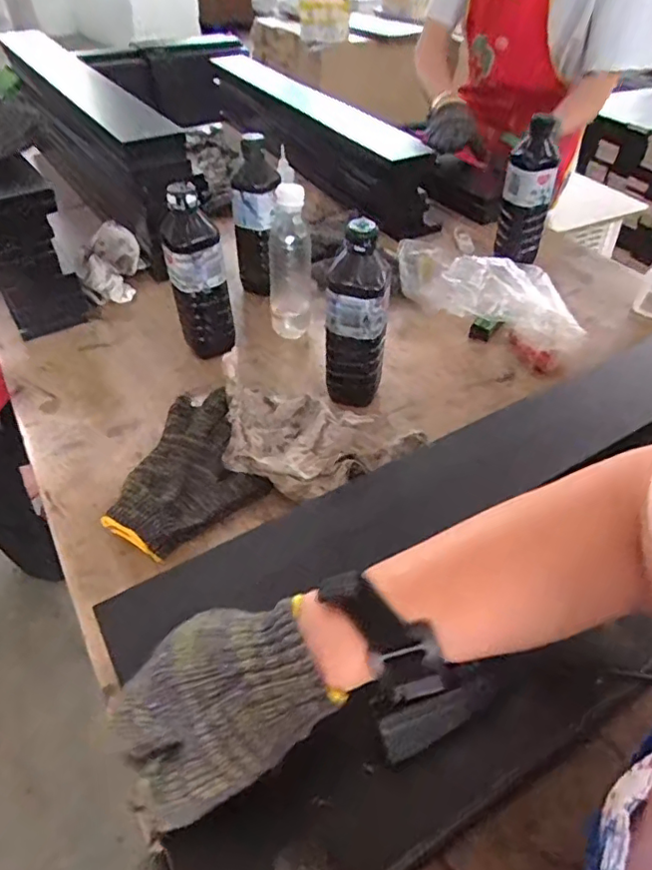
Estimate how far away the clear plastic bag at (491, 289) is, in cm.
78.3
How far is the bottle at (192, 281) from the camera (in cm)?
67.8
